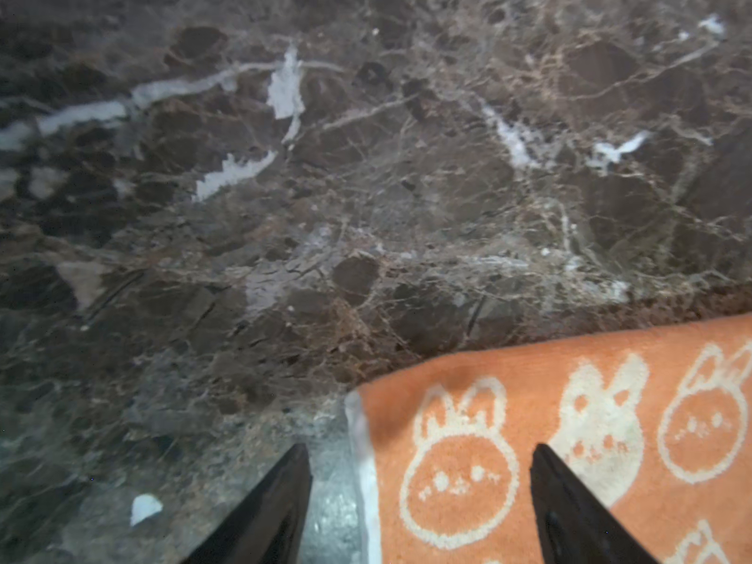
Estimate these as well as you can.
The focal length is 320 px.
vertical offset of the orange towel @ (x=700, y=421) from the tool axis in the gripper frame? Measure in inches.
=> 1.3 in down
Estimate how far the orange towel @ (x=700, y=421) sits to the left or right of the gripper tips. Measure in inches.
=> 5.2 in to the right
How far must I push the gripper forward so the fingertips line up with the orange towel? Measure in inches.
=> 1.6 in
